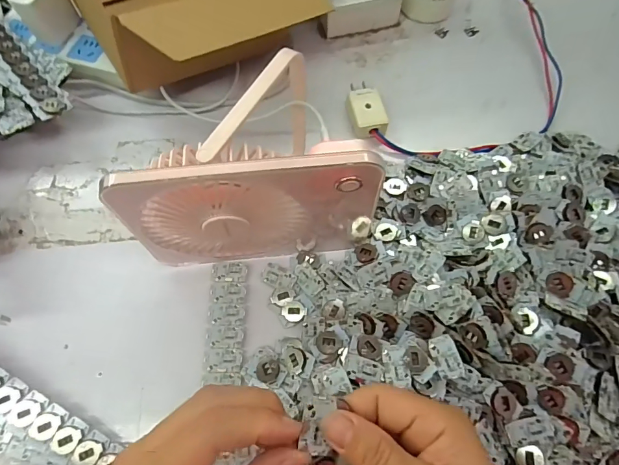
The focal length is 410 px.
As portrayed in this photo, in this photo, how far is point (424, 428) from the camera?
8.33 inches

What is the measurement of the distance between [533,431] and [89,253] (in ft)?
1.241

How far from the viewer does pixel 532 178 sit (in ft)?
1.205

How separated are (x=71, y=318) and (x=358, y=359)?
0.240 meters

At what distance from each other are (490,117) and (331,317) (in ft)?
0.893

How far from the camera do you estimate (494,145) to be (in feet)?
1.331

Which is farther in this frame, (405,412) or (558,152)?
(558,152)

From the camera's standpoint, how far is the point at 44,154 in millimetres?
406

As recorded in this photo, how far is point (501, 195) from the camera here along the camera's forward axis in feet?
1.192

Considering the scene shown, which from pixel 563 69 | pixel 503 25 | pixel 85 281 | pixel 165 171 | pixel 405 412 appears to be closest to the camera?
pixel 405 412

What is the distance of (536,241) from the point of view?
339 millimetres

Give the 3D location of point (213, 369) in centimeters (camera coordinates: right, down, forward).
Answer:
(-7.5, 10.7, 32.1)

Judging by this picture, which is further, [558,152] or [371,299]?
[558,152]

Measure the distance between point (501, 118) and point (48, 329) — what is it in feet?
1.527

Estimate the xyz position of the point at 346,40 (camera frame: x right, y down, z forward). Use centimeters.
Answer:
(4.3, -22.1, 47.4)

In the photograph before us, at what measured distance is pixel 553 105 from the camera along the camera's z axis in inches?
16.58

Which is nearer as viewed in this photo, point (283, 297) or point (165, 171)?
point (165, 171)

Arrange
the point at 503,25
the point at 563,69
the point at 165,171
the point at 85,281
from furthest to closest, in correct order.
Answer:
the point at 503,25
the point at 563,69
the point at 85,281
the point at 165,171

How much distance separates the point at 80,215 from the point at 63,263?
4.8 cm

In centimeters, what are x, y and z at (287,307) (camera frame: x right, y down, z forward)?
(-1.8, 6.2, 33.9)

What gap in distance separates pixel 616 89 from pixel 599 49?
0.171 feet

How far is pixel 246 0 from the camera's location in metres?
0.367

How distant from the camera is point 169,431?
199mm
